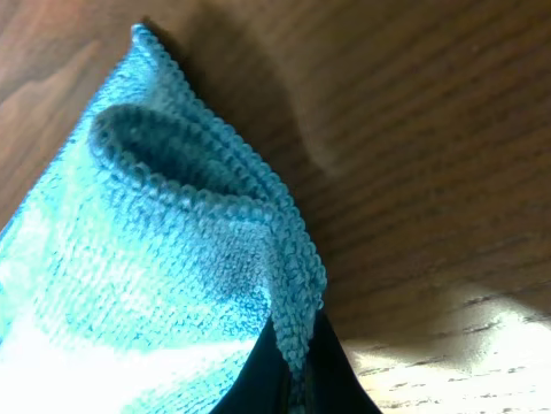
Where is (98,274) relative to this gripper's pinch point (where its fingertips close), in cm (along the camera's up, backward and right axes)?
(1.7, -0.2, -5.0)

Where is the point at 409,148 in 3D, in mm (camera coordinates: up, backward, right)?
(11, -70, 26)

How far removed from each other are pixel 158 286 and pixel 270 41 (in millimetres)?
62

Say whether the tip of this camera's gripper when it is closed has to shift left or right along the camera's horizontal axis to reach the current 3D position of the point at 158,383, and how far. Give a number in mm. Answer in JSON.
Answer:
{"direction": "left", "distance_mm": 41}

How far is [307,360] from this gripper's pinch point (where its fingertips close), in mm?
24

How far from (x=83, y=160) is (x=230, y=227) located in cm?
3.5

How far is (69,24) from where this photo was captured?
0.330 ft

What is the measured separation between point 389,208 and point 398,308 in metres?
0.024

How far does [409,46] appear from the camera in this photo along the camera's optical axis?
6.4 cm

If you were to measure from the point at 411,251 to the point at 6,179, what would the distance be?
14.8cm

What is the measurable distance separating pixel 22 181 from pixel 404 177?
0.444 ft

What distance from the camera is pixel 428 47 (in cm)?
6.2

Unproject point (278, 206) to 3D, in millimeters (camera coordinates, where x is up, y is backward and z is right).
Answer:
(0, -84, 1)

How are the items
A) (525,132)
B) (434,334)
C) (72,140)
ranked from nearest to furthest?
(525,132), (434,334), (72,140)

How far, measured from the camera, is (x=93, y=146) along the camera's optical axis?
0.080m

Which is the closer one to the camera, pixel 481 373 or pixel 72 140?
pixel 481 373

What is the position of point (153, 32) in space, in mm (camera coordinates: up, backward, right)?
(41, -89, -29)

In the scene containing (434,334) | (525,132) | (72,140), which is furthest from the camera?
(72,140)

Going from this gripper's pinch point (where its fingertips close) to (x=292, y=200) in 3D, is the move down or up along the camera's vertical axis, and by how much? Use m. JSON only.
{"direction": "up", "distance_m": 0.036}

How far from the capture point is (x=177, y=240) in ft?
0.279

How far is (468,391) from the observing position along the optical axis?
82 millimetres

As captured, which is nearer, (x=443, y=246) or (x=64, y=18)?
(x=443, y=246)

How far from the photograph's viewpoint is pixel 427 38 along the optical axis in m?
0.062

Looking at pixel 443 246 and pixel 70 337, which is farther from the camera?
pixel 70 337

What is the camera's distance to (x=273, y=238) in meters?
0.082

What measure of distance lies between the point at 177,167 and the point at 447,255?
0.200 feet

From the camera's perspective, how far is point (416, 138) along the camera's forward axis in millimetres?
68
